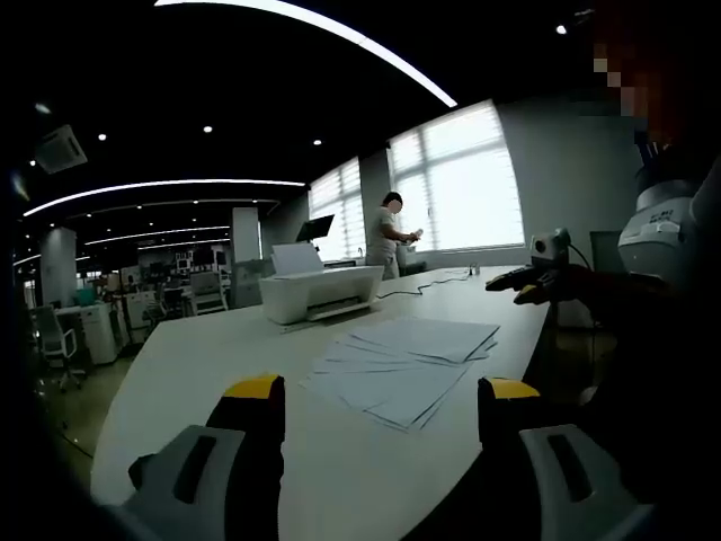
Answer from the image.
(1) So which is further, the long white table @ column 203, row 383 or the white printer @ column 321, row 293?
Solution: The white printer lies farther out.
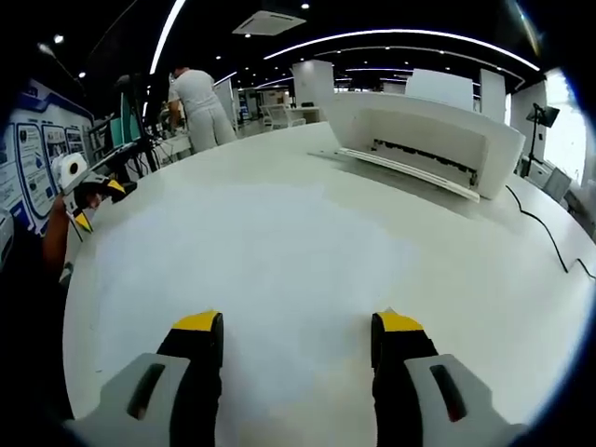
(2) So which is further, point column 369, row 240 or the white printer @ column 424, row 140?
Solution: The white printer @ column 424, row 140 lies farther out.
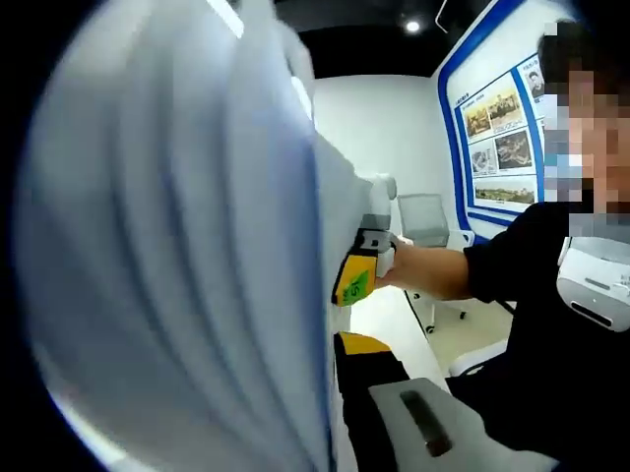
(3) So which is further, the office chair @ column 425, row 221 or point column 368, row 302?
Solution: The office chair @ column 425, row 221 lies farther out.
